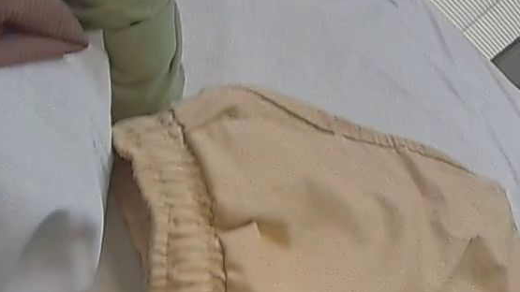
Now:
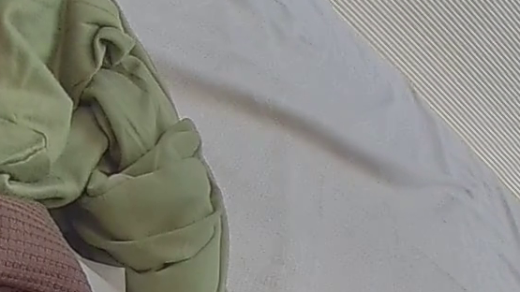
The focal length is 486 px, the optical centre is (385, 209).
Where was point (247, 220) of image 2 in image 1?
[190, 12]
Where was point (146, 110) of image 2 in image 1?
out of view
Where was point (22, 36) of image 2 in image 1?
out of view
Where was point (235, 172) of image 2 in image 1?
out of view
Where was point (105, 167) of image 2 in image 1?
out of view
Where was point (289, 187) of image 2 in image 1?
out of view
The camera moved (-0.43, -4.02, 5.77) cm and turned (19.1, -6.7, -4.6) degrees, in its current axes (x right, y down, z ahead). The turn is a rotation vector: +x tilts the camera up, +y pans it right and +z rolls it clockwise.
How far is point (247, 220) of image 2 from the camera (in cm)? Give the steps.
Match in image 1: (190, 12)
Lens distortion: too large to triangulate
Estimated depth ≈ 28.7 cm
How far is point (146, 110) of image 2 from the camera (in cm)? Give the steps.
Match in image 1: out of view, so can't triangulate
Estimated depth ≈ 17.6 cm
